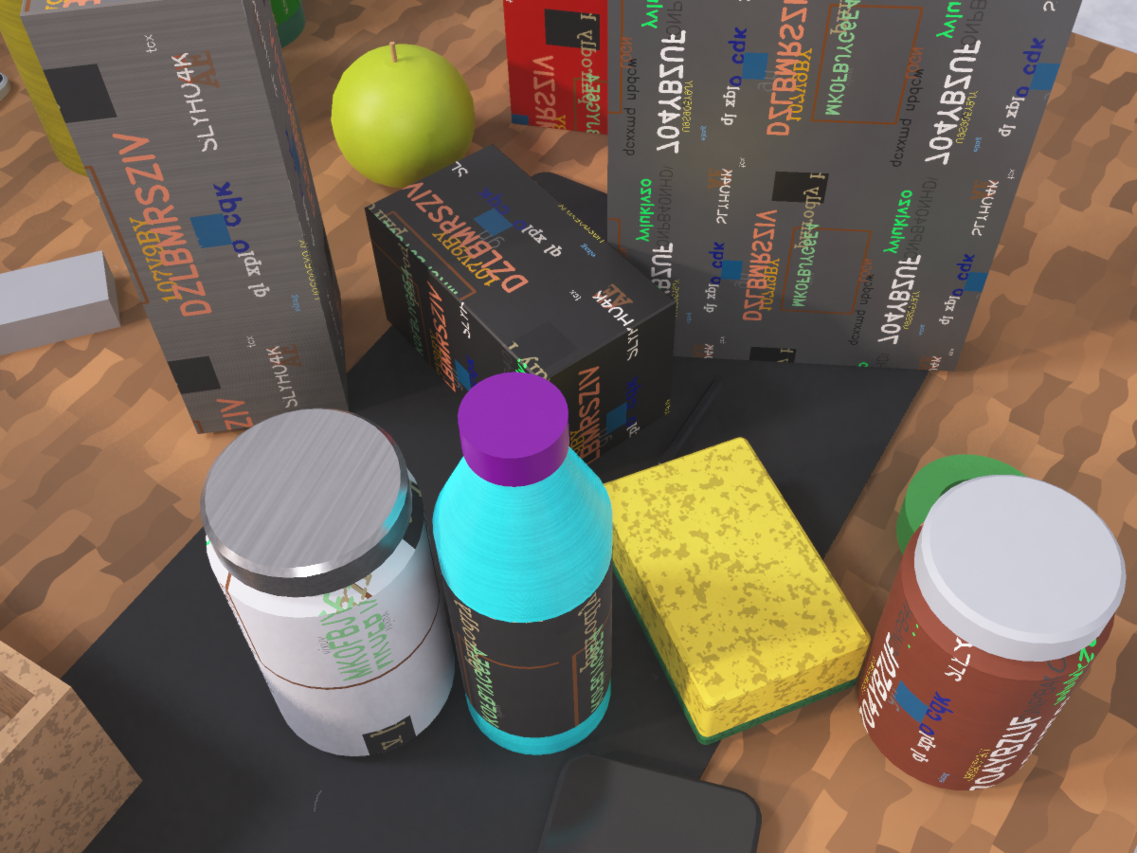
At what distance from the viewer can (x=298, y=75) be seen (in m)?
0.703

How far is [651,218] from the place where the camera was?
495 mm

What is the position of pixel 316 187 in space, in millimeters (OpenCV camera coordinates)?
(-132, -126, 642)

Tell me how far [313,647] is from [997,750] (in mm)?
224

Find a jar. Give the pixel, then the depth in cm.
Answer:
(988, 629), 35.2 cm

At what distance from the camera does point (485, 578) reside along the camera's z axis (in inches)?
13.93

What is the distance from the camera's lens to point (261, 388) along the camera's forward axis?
0.521 m

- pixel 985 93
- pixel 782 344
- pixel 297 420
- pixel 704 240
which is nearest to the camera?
pixel 297 420

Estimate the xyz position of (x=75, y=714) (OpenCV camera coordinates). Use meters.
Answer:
(-0.157, 0.091, 0.389)

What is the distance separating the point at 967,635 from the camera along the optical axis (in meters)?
0.360

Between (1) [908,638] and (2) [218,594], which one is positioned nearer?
(1) [908,638]

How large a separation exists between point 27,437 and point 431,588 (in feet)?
0.809

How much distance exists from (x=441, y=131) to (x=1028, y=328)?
0.295m

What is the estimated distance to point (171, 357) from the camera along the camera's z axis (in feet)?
1.634

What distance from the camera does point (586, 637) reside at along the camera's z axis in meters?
0.389

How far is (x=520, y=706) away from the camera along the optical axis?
1.353ft

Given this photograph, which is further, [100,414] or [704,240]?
[100,414]

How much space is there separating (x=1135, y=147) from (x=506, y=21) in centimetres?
33.7
